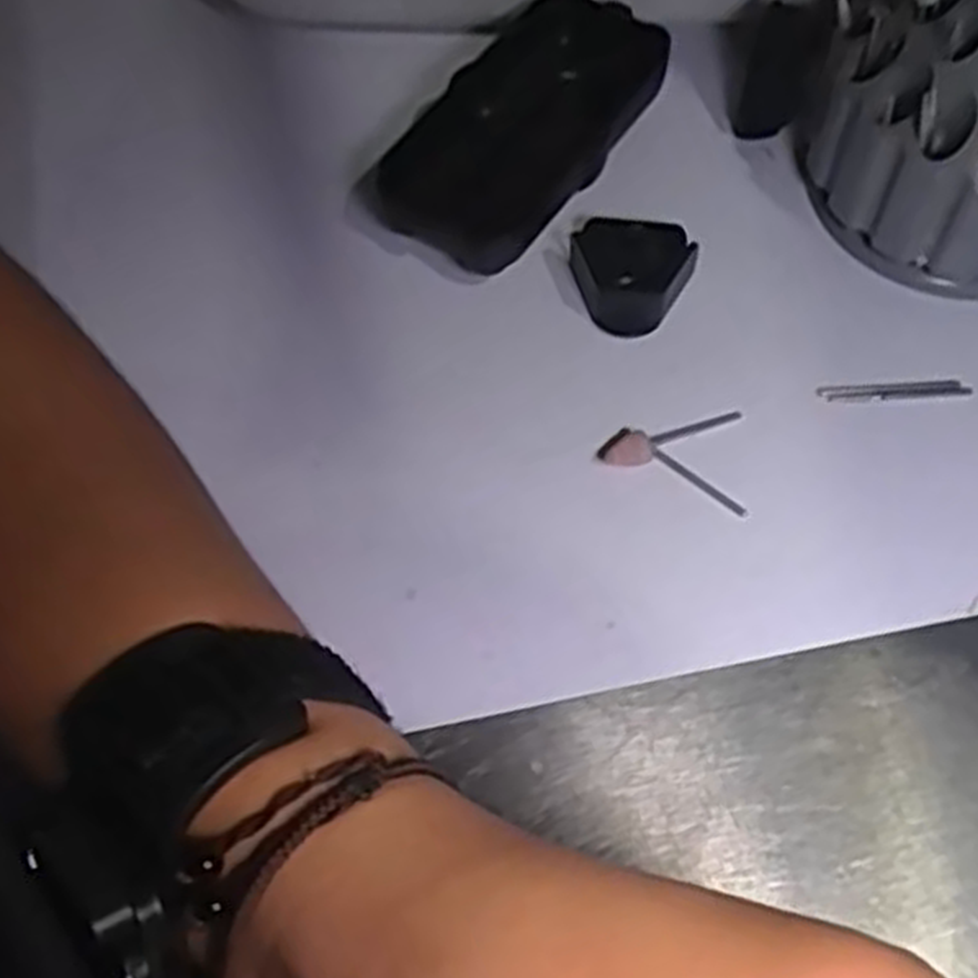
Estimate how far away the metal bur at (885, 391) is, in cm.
33.1
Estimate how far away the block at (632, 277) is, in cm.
34.0
